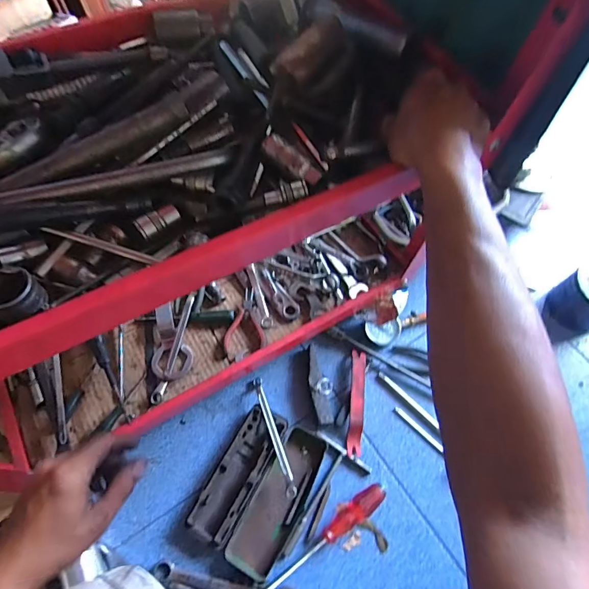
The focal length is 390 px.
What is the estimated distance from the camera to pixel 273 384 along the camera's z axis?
658mm

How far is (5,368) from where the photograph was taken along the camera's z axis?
273mm

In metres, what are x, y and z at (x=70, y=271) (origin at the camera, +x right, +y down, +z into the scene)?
(-0.176, -0.018, 0.307)

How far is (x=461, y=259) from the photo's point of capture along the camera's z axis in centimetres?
27.2

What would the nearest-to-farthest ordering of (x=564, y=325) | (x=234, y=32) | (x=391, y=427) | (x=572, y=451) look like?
(x=572, y=451)
(x=234, y=32)
(x=391, y=427)
(x=564, y=325)

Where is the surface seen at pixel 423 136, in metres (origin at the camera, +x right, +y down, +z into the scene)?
(0.100, -0.123, 0.305)

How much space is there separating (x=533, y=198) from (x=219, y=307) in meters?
0.69

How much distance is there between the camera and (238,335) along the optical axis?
625 millimetres

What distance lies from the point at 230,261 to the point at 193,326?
356mm

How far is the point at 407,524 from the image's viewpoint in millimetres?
567

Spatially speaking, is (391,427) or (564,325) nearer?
(391,427)

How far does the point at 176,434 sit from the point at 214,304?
212 millimetres

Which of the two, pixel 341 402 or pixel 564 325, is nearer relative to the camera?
pixel 341 402

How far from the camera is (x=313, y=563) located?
543 millimetres

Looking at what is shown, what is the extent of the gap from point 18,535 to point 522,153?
0.54 m

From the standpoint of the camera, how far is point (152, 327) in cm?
62.6

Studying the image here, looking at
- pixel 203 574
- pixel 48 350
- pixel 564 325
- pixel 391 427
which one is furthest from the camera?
pixel 564 325

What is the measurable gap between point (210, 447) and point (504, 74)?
605mm

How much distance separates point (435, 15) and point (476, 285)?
13.09 inches

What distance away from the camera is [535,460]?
227mm

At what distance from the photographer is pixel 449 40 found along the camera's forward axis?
0.42 metres

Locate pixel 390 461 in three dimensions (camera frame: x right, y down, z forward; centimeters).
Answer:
(14.8, 25.8, 60.4)

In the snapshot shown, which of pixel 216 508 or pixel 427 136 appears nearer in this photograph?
pixel 427 136
